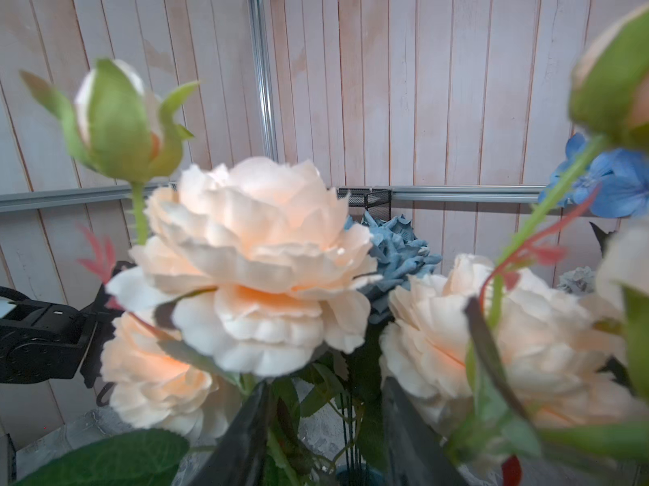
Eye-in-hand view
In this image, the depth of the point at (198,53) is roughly 74.2 cm.
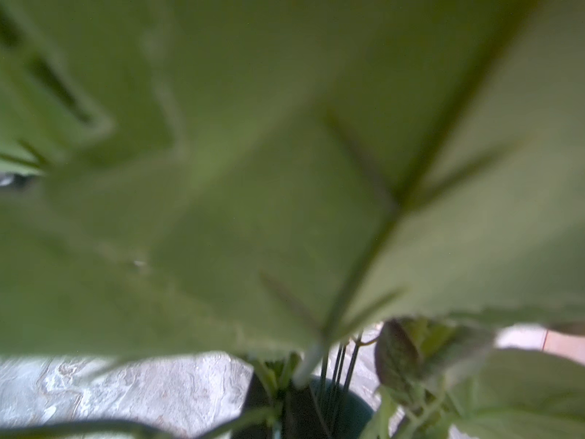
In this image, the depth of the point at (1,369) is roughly 37.0 cm.
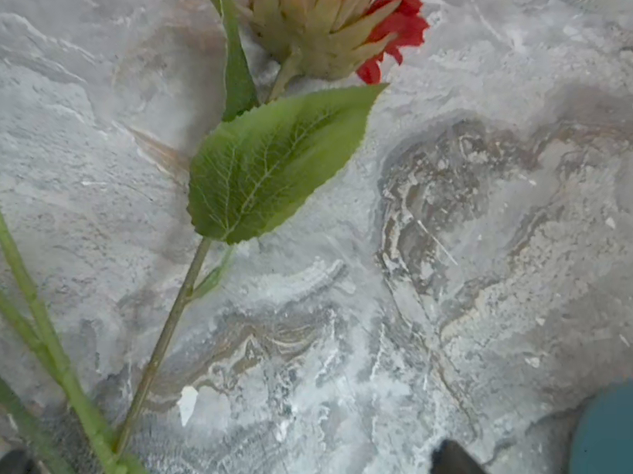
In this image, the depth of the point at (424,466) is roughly 22.8 cm.
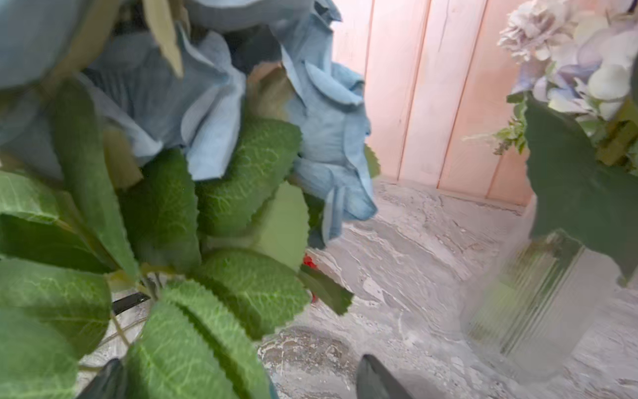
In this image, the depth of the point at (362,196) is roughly 13.4 cm.
